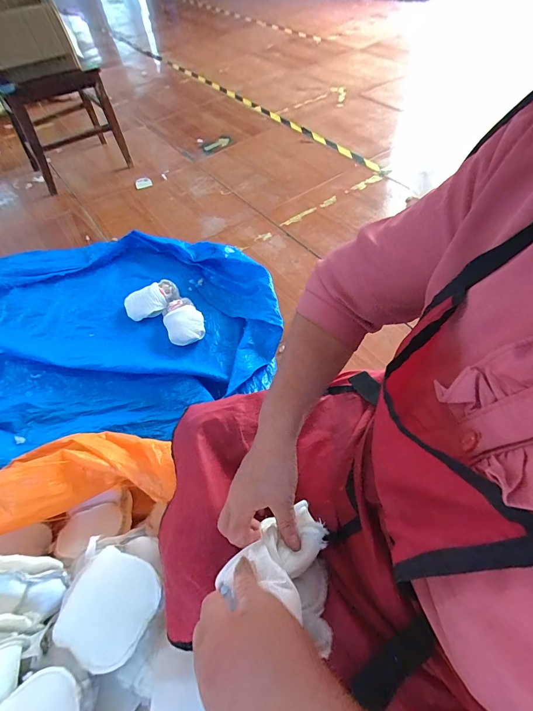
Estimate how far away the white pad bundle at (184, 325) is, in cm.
109.0
